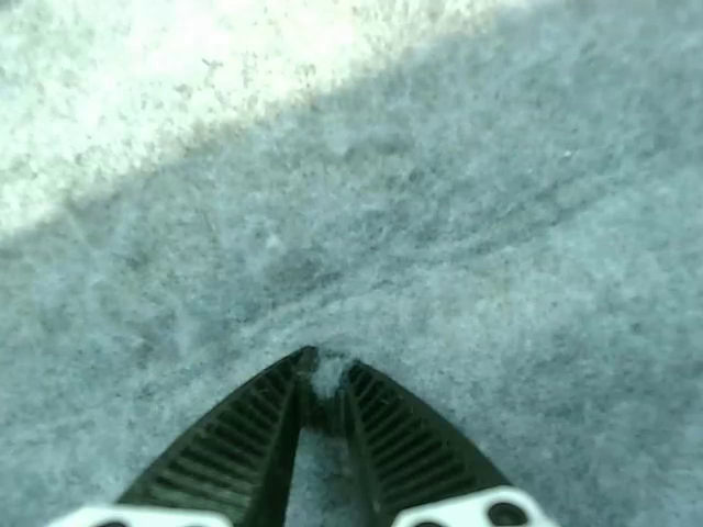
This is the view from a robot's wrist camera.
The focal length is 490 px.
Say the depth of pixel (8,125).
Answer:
0.120 meters.
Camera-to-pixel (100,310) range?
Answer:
0.123 meters.
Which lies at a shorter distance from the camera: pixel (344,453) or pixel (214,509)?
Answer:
Pixel (214,509).
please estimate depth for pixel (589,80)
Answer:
0.104 meters.
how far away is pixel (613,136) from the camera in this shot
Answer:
0.105 meters.
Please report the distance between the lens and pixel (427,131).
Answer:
0.109 meters.
